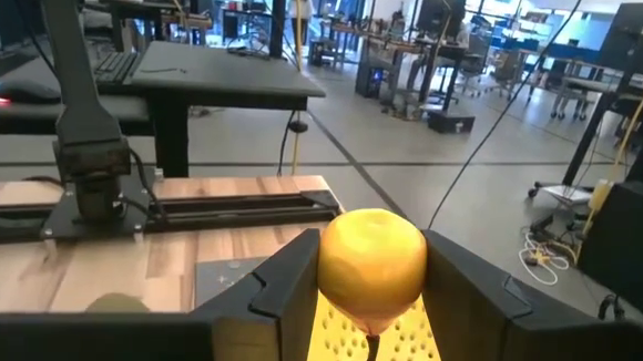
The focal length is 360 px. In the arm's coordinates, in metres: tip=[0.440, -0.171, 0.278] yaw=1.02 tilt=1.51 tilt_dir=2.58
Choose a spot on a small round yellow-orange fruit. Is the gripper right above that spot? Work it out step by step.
Small round yellow-orange fruit: at (371, 256)
Going straight down, the gripper lands at: (378, 244)
Offset right in the image ≈ -0.004 m
Offset up in the image ≈ -0.015 m
Image right, in the arm's axes = (cos(yaw), sin(yaw)) = (cos(1.02), sin(1.02)) = (0.523, 0.852)
Image up, in the arm's axes = (-sin(yaw), cos(yaw)) = (-0.852, 0.523)
Move = offset right × image right + offset up × image up = -0.004 × (0.523, 0.852) + (-0.015) × (-0.852, 0.523) = (0.011, -0.011) m
New position = tip + move = (0.440, -0.171) + (0.011, -0.011) = (0.451, -0.182) m
Distance to move = √(0.011² + (-0.011)²) = 0.016 m
Lined up (within 0.02 m)? 0.016 < 0.02, so yes
